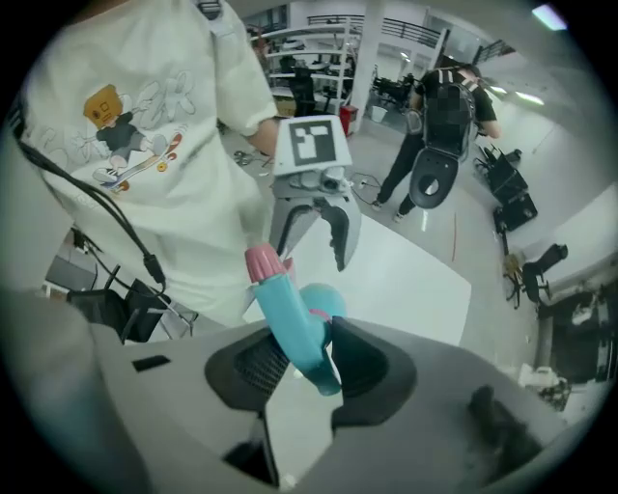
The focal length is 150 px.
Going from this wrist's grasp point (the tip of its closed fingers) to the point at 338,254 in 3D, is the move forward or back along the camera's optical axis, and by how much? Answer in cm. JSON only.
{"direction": "forward", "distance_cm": 11.3}

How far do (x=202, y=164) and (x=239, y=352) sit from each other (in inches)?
10.67

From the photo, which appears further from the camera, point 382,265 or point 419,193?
point 419,193

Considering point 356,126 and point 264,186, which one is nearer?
point 264,186

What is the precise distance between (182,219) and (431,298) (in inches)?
31.51

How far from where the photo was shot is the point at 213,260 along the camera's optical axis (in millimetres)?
262

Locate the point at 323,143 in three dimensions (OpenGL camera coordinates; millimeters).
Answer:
(13, 122, -148)

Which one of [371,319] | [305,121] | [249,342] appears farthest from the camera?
[371,319]

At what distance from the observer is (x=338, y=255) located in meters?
0.219

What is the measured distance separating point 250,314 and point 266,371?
0.445m

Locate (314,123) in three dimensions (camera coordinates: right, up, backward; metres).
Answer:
(0.002, 0.144, -0.139)

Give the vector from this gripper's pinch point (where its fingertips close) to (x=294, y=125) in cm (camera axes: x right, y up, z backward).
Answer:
(-1.3, 19.2, -3.0)

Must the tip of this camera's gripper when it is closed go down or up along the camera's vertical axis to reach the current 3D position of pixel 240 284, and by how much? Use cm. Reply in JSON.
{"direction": "down", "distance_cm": 4.7}

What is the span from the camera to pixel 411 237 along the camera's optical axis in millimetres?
1532

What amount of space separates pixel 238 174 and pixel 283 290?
299 millimetres

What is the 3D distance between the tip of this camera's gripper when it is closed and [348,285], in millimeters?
431

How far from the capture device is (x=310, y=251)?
0.552m

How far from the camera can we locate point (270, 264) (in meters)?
0.073

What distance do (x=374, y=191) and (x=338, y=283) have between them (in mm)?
1697

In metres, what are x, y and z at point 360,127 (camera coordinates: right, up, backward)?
(0.995, 2.492, -2.436)

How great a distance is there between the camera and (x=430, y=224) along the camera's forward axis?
1608 mm

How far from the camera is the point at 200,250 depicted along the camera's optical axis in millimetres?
227

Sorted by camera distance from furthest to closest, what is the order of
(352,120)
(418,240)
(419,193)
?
(352,120), (418,240), (419,193)

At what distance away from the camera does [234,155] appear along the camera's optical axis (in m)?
2.018

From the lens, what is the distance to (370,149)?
2.152 m

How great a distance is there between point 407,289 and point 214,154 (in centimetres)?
70.3

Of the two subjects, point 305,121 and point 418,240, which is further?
point 418,240
